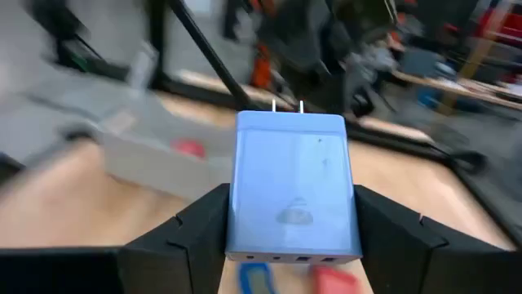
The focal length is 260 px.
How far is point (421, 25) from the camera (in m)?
3.399
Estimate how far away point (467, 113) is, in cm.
261.6
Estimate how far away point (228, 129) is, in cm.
43.1
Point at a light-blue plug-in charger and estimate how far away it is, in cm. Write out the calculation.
Location: (293, 184)
Opposite edges: (231, 185), (353, 190)
Size in the image = sqrt((353 - 231)^2 + (190 - 185)^2) = 122 px
Actual size: about 4.2 cm
Depth = focal length * actual size / size in the image = 260 * 4.2 / 122 = 9.0 cm
